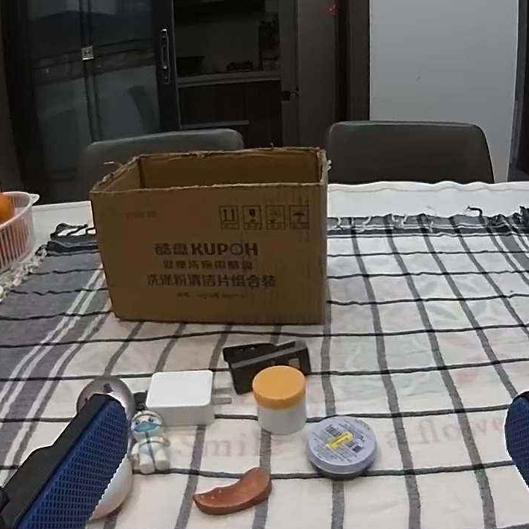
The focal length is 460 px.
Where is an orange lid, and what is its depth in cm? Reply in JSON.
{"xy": [276, 385], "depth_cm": 33.5}
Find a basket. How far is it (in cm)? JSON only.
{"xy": [10, 240], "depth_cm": 58.9}
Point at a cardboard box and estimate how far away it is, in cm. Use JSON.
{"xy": [202, 237], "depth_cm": 42.2}
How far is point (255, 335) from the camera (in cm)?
45.8
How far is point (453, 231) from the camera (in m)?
0.683
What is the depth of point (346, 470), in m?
0.291
